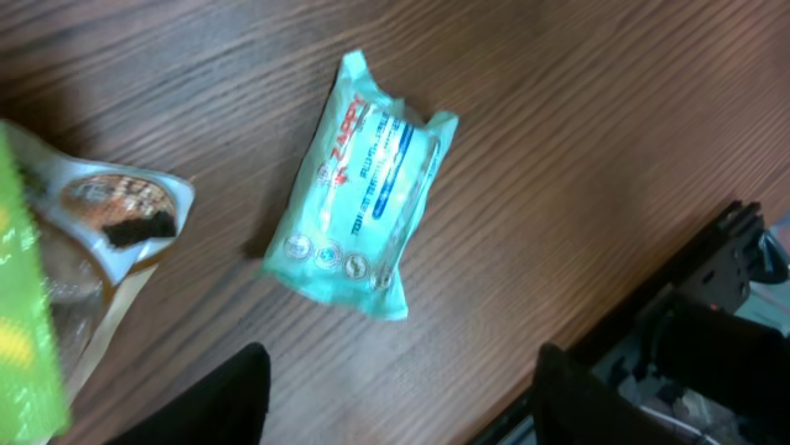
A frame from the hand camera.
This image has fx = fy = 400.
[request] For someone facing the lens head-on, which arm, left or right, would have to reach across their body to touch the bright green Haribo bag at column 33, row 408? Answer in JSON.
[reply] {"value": "left"}
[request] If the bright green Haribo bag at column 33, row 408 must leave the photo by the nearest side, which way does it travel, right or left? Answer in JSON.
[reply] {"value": "left"}
